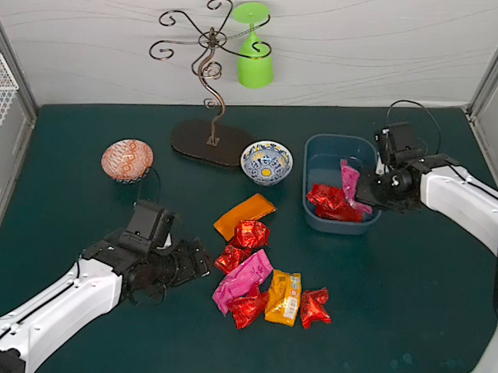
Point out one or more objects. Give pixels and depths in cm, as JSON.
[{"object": "red tea bag", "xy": [231, 255], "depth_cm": 94.1}, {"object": "red tea bag", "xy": [249, 308], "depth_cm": 86.7}, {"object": "yellow tea bag", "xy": [284, 296], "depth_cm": 87.9}, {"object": "red orange tea bag", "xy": [250, 233], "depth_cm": 96.8}, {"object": "large pink tea bag", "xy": [254, 271], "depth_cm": 90.7}, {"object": "blue yellow patterned bowl", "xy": [266, 162], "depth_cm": 112.0}]
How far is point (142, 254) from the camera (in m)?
0.674
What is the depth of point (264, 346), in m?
0.869
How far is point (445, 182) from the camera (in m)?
0.649
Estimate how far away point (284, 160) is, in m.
1.092
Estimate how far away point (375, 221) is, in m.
0.947
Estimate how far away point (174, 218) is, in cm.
72.2
